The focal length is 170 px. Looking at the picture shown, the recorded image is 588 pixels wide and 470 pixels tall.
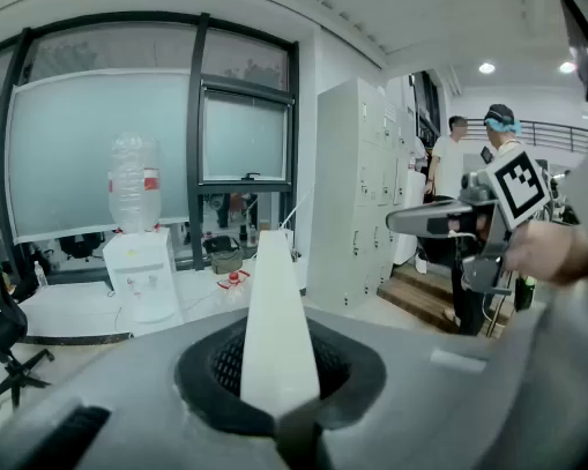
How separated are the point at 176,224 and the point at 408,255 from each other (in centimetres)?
251.0

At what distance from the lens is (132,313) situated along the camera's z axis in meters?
0.629

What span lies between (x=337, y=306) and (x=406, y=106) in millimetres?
3290

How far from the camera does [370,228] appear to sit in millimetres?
1348

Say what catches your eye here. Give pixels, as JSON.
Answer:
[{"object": "white handle strip", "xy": [276, 322]}]

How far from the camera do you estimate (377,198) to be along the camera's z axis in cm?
130.8

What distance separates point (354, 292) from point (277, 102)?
6.091 feet

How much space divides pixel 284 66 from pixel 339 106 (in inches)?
35.37

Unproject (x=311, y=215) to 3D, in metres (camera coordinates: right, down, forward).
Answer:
(0.155, -0.173, 1.537)

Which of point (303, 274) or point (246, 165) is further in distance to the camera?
point (303, 274)

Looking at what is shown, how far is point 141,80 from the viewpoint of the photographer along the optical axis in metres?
0.691

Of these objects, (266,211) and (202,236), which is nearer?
(202,236)

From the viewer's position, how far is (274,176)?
1596 mm

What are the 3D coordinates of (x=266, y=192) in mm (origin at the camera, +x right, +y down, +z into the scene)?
(-251, -393, 1547)

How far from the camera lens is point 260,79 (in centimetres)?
122.7

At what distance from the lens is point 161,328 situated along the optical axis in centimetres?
73.1

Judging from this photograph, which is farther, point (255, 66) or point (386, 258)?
point (386, 258)

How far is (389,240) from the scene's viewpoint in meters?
1.650
